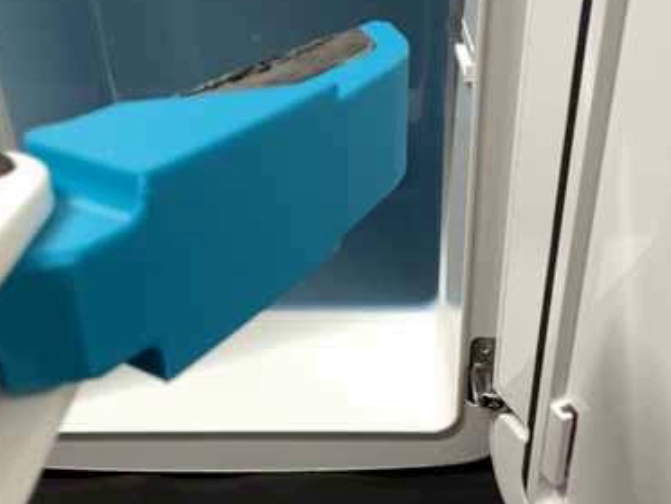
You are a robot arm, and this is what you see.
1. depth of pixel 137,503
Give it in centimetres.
36.6
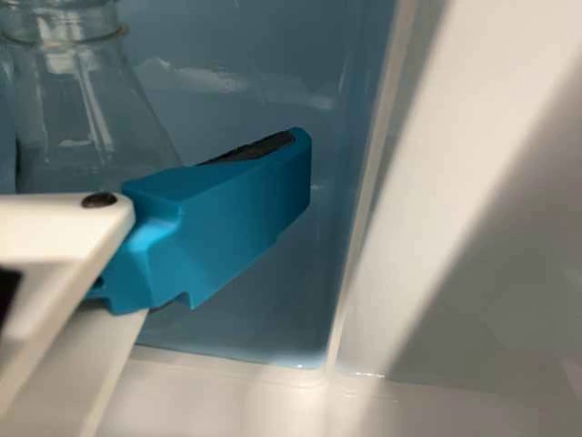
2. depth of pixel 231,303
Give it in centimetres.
18.6
